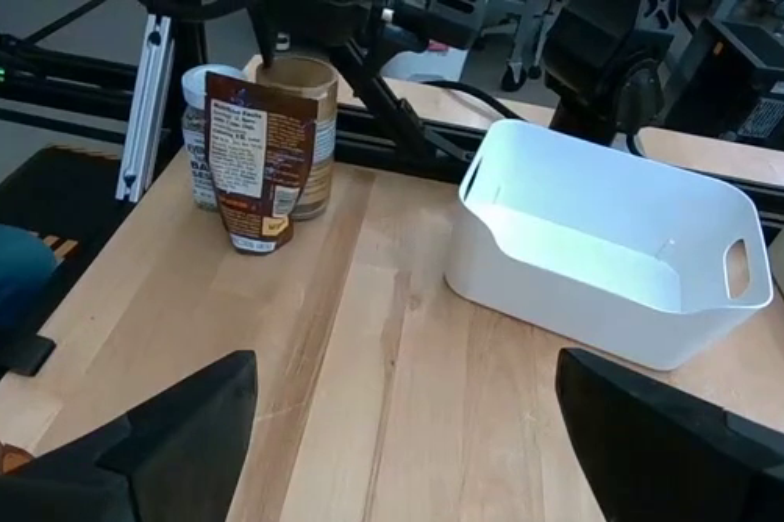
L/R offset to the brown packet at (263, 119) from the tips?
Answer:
73 mm left.
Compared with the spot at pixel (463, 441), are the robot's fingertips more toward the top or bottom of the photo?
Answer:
Top.
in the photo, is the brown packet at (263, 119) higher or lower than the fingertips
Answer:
Higher.
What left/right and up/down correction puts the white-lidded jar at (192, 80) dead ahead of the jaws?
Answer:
123 mm left; 65 mm up.
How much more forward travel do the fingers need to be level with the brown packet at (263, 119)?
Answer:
Around 253 mm.
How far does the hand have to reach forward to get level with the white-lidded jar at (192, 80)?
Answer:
Around 273 mm.
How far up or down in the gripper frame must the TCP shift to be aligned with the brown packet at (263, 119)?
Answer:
41 mm up.
